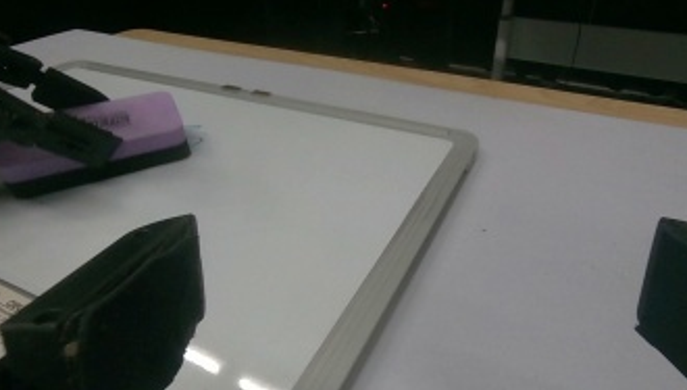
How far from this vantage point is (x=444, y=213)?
0.275 meters

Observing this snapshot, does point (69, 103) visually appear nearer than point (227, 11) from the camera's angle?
Yes

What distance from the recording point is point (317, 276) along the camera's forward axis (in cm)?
23.0

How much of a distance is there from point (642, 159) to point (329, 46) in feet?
5.870

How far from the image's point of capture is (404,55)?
6.592 feet

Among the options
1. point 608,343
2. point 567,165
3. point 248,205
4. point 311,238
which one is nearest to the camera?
point 608,343

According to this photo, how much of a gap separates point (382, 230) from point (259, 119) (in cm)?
17.2

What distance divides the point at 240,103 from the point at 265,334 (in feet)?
0.840

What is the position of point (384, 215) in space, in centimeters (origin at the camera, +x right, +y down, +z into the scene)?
(2.5, 1.2, 26.8)

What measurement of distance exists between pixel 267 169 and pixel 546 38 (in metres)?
1.601

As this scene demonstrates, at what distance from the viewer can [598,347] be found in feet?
0.626

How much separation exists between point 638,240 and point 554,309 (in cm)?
8.3

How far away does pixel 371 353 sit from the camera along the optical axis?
196 mm

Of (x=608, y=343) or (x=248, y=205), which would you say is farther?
(x=248, y=205)

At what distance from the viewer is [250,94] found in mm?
416

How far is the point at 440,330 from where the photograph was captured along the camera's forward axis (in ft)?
0.668

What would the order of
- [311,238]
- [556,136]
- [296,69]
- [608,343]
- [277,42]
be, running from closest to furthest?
[608,343], [311,238], [556,136], [296,69], [277,42]

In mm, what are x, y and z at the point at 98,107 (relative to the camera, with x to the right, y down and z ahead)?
(-167, -60, 323)

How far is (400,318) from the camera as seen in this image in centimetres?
21.1

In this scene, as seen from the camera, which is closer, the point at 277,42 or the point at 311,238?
the point at 311,238

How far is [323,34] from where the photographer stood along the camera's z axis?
1938 millimetres

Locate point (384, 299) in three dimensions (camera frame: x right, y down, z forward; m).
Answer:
(0.020, 0.049, 0.212)

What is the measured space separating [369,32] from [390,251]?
1.882 m
